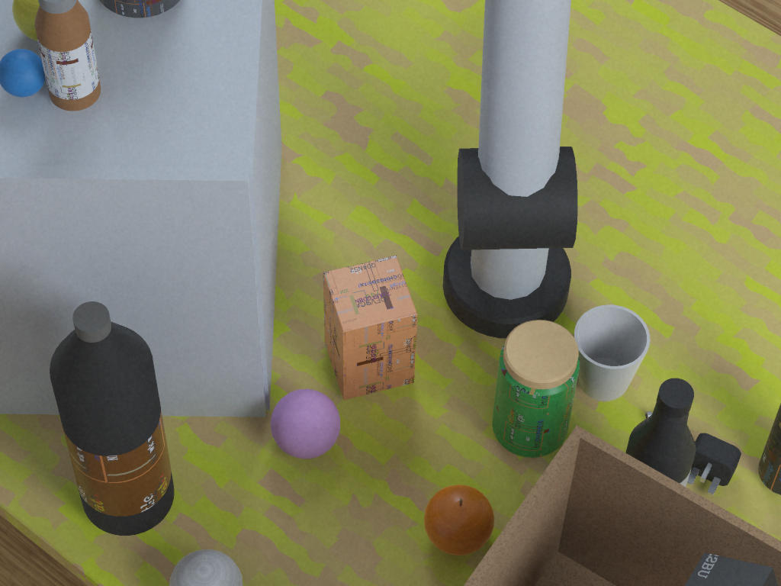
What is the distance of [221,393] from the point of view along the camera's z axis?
73.19 inches

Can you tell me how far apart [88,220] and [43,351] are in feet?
0.717

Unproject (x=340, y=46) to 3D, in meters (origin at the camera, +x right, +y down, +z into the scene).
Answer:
(-0.056, -0.274, 2.160)

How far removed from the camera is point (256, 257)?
1.682m

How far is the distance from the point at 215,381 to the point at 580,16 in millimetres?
651

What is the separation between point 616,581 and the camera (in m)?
1.793

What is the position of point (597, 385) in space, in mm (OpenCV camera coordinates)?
(201, 90, 1883)

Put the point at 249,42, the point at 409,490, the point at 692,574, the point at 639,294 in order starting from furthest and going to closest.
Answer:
the point at 639,294, the point at 409,490, the point at 249,42, the point at 692,574

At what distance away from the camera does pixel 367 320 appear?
1.811m

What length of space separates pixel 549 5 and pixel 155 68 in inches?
13.46

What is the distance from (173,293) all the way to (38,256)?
0.407 ft

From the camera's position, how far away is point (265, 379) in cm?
185.2

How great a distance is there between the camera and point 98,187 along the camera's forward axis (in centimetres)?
158.5

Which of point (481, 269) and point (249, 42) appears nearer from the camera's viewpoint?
point (249, 42)

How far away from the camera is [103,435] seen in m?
1.664

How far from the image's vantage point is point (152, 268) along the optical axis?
1.682 metres

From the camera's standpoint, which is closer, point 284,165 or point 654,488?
point 654,488
